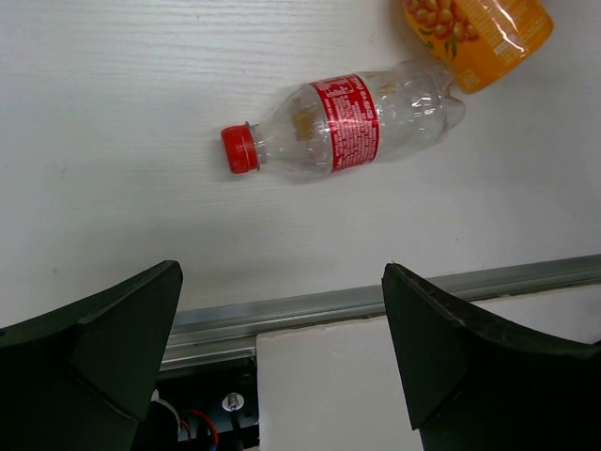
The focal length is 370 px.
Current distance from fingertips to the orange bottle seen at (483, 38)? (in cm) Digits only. 19.0
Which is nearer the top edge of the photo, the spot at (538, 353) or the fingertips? the fingertips
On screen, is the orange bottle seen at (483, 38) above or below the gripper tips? above
